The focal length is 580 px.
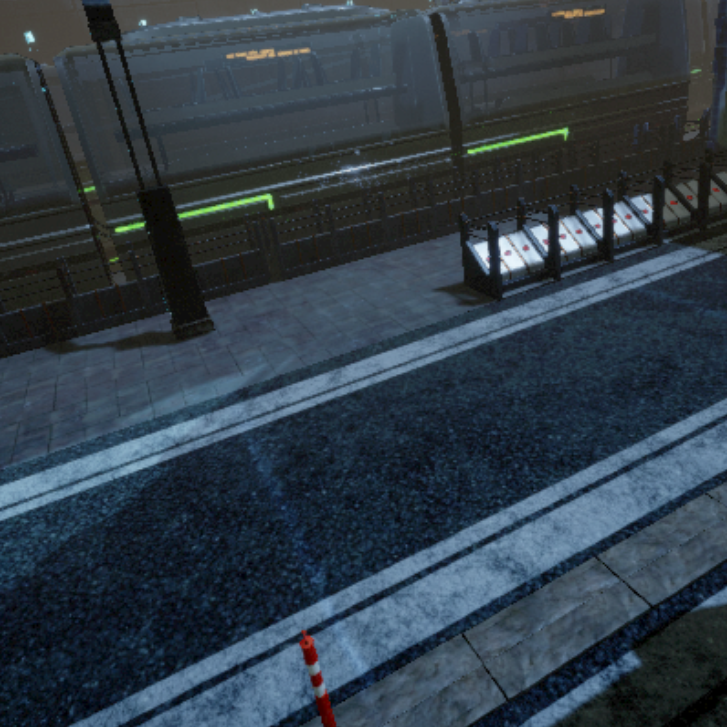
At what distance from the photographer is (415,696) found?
4004 millimetres

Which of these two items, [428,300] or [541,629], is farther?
[428,300]

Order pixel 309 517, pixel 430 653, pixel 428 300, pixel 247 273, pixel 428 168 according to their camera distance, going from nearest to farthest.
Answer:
pixel 430 653, pixel 309 517, pixel 428 300, pixel 247 273, pixel 428 168

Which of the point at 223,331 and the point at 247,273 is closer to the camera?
the point at 223,331

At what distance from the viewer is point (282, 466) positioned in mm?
6450

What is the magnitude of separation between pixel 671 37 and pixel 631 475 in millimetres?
16358

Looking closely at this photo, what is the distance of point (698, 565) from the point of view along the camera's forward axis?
4.44 meters

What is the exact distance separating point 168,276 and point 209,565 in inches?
215

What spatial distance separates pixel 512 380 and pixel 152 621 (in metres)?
4.54

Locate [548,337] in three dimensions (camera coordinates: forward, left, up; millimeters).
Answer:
(8017, -2600, 393)

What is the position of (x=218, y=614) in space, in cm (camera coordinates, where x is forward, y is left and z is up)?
(490, 113, -195)

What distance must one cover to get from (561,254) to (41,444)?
8350mm

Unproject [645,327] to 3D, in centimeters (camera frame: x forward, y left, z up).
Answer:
(780, -388, 51)

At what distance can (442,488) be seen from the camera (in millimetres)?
5712

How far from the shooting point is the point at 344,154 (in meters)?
12.9

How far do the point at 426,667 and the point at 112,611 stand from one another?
2.66m

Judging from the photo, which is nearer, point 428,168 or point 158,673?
point 158,673

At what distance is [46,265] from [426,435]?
8893 millimetres

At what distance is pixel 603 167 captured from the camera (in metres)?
14.1

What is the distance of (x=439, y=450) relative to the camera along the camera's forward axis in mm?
6233

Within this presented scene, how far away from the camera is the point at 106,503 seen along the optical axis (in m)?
6.41

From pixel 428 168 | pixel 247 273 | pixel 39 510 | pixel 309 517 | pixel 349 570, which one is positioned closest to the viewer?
pixel 349 570

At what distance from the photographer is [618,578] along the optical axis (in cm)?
449
